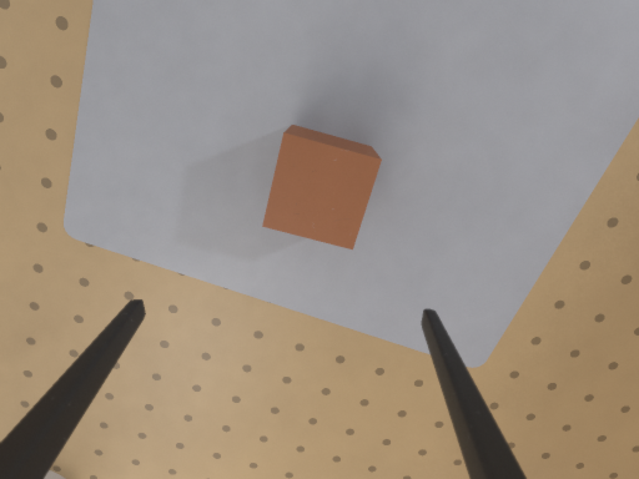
Depth estimate for the surface at [97, 28], please.
23.0 cm
What distance separates the block at pixel [321, 186] from the camera?
20.7 cm
Need depth of the surface at [201, 313] from the camera.
29.7 cm
Would you say the surface at [534, 79] is behind the surface at [142, 359], depth-wise, from the camera's view? Yes or no?
no
Between the surface at [363, 6] and the surface at [142, 359], what's the distance?
29.5 cm
